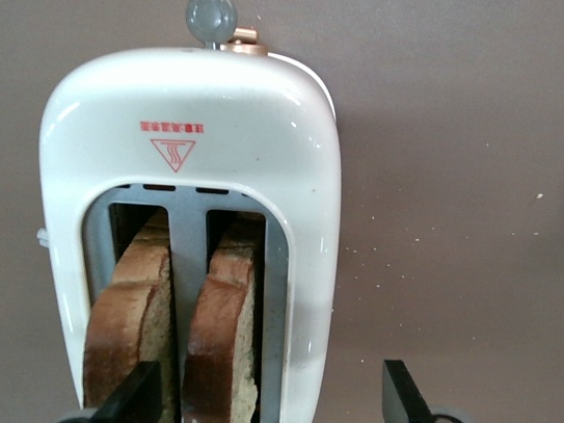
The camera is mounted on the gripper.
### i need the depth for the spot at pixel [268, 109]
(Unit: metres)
Estimated at 0.151 m.

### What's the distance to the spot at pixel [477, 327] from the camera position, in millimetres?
The depth is 362 mm.

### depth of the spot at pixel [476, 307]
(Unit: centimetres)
The depth is 35.5 cm.

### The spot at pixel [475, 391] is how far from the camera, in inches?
15.2 in, roughly.

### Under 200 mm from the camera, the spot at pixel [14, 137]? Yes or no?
no

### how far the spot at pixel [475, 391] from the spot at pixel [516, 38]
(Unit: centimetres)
They're about 32.1 cm apart.

